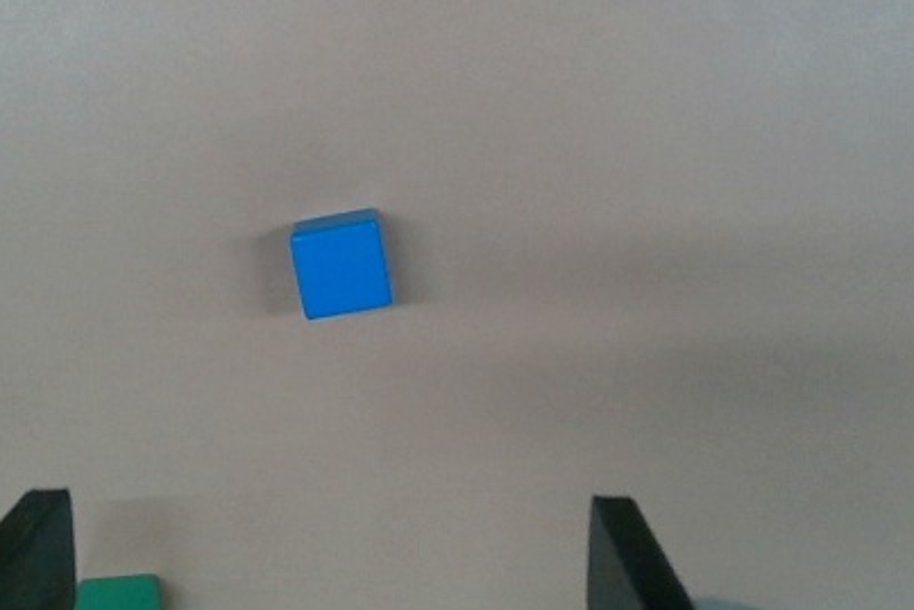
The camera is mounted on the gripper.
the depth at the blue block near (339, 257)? 49.1cm
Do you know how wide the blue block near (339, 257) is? 4.9cm
